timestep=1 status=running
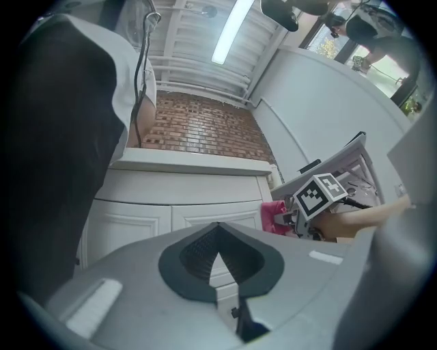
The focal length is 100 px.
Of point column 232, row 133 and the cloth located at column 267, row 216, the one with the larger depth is point column 232, row 133.
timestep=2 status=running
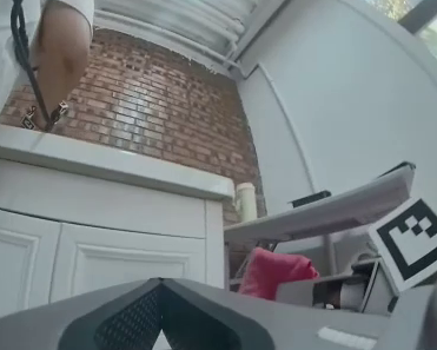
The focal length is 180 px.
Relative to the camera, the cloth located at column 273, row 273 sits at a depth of 195 mm.
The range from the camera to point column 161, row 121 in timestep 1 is 945 mm.
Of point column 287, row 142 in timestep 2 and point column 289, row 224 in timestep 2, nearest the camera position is point column 289, row 224 in timestep 2.
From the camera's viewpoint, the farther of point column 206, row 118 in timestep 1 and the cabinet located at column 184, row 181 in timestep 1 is point column 206, row 118 in timestep 1.
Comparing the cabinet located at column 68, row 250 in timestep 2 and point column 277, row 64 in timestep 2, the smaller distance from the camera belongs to the cabinet located at column 68, row 250 in timestep 2.
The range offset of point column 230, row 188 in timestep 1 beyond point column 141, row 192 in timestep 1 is 92 mm.
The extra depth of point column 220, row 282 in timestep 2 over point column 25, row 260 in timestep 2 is 214 mm.
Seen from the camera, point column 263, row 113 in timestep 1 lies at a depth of 1549 mm.
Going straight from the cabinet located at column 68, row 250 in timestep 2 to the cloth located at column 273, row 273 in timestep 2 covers 302 mm.
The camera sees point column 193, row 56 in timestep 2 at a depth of 1760 mm.
